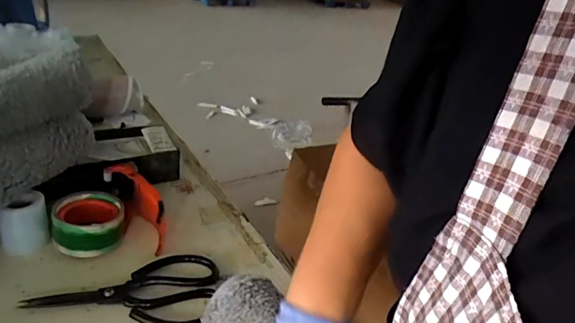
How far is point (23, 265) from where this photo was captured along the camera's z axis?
1.645 feet

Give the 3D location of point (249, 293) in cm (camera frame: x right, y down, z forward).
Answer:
(-3.8, 13.1, 42.8)

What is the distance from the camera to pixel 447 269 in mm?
220

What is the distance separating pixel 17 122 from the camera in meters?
0.490

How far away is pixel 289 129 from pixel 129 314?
86.12 inches

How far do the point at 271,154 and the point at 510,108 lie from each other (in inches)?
86.06

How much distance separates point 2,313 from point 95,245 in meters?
0.113

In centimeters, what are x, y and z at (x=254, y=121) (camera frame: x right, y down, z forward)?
(-20.2, -24.3, 261.6)

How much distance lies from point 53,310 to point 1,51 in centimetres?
59.9

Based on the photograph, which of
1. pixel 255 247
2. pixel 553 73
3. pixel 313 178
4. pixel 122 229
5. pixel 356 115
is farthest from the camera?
pixel 313 178

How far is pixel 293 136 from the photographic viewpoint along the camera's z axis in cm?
256.4

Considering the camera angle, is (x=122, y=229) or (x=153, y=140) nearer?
(x=122, y=229)

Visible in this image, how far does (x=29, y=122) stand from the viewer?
0.499 meters

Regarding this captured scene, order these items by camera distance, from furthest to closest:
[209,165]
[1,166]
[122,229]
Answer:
1. [209,165]
2. [122,229]
3. [1,166]

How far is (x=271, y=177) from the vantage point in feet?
7.303

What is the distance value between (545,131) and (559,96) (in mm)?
16

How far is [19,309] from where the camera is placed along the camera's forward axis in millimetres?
446

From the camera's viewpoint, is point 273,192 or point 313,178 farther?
point 273,192

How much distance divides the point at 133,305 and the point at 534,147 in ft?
1.418

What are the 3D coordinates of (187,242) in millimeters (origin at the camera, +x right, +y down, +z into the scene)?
(-137, 111, 587)

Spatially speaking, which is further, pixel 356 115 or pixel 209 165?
pixel 209 165

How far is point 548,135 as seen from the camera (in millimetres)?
183

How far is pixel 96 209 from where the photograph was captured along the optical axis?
1.821 feet
